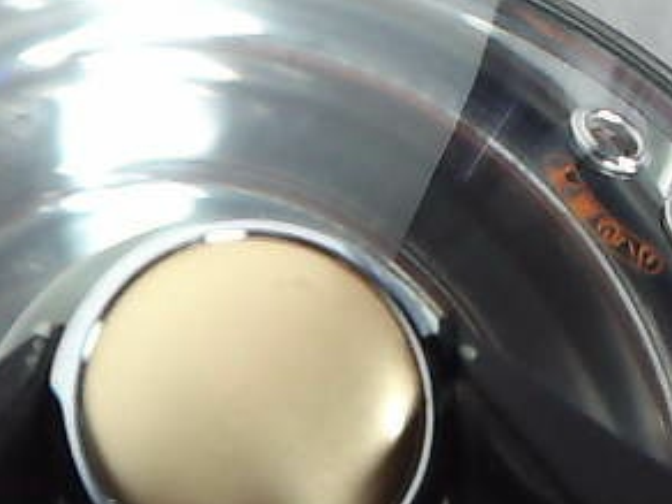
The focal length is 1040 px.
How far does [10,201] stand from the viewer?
191 millimetres

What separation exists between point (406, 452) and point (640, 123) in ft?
0.351

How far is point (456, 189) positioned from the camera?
0.664 ft

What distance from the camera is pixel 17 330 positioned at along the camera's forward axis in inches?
6.93

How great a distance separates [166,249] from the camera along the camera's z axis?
11.4 centimetres

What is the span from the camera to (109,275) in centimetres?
11.3

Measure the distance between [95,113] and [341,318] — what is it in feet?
0.324

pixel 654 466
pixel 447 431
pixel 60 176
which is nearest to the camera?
pixel 654 466

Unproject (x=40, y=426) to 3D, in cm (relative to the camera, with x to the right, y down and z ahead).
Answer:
(-3.1, 1.8, 10.9)

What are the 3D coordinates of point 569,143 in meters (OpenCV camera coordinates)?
(0.042, -0.020, 0.194)

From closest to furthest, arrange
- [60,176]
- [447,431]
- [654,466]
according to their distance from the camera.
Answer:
[654,466], [447,431], [60,176]

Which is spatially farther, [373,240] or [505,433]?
[373,240]

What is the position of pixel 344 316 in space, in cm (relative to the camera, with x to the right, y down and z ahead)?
(0.1, 0.7, 11.2)

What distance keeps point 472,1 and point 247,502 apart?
12.2 centimetres

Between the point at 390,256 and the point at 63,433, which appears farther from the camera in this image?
the point at 390,256

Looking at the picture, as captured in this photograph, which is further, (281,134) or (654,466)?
(281,134)

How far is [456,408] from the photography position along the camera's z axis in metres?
0.113

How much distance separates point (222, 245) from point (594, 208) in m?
0.100

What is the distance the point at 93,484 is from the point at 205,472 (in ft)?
0.036

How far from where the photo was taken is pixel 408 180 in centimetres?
20.4

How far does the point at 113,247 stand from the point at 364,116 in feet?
0.177

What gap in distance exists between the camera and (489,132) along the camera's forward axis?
19.8 cm

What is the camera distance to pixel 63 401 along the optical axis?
111 millimetres
